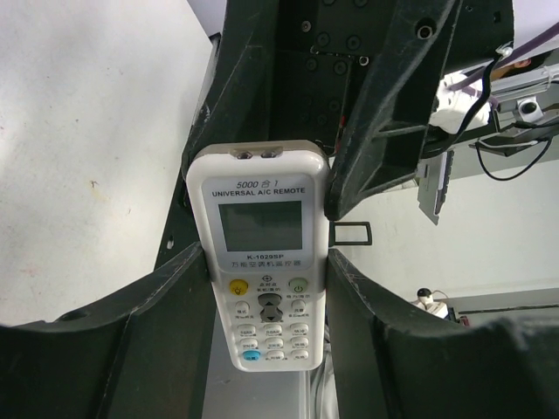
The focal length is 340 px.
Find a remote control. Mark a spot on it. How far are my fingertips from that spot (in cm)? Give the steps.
Where the fingertips would meet: at (266, 253), depth ≈ 14.9 cm
Remote control: at (255, 192), depth ≈ 11.7 cm
Ahead = object depth - fingertip depth = 11.7 - 14.9 = -3.2 cm
Right of the fingertips ≈ -0.3 cm
Down from the fingertips ≈ -2.4 cm
Straight-line distance = √(ahead² + right² + down²) = √((-3.2)² + (-0.3)² + (-2.4)²) = 4.0 cm
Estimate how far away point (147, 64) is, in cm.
43.7
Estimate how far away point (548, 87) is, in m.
0.671
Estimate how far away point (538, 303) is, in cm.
215.3
